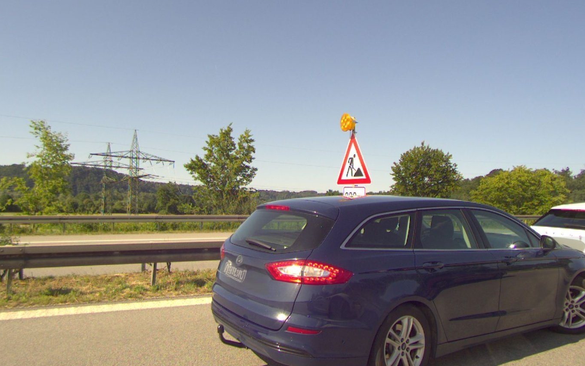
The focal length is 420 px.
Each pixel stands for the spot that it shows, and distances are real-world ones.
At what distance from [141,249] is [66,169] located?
57.7 ft

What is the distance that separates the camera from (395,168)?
39.6 meters

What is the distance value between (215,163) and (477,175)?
3025cm

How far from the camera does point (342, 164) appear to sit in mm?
9101

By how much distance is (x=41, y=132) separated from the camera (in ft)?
69.7

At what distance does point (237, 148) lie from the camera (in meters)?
26.7

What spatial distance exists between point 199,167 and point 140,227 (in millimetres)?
8785

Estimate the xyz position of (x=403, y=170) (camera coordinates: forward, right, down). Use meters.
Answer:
(40.53, 10.25, -1.15)

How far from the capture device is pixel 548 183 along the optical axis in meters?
41.3

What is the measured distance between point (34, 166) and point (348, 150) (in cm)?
1813

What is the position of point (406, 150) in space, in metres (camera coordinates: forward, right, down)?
(40.74, 10.57, -2.93)

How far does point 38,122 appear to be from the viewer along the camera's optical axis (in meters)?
21.2

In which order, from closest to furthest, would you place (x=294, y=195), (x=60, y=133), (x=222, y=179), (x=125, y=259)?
(x=294, y=195), (x=125, y=259), (x=60, y=133), (x=222, y=179)

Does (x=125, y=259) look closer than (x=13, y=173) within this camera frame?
Yes

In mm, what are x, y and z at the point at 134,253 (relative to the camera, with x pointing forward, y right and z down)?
(5990, -2311, 988)

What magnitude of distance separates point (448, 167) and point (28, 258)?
1523 inches

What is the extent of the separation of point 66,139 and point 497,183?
3904cm

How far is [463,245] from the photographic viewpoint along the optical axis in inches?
162

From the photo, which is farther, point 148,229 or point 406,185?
point 406,185

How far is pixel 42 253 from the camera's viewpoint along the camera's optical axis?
5473mm

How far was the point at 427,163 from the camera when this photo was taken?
4127 centimetres

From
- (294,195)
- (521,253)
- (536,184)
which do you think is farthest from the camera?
(536,184)
